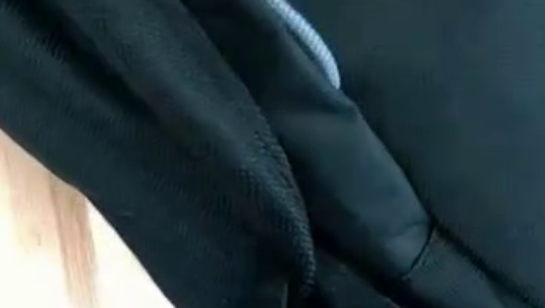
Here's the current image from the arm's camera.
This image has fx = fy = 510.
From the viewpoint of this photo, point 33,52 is 10 centimetres away.
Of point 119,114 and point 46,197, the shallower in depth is point 119,114.
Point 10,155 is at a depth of 16 centimetres.
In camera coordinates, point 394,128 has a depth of 13 centimetres.
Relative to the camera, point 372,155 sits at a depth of 12 centimetres.
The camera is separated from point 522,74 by 14 centimetres.
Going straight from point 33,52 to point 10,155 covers 7 centimetres.
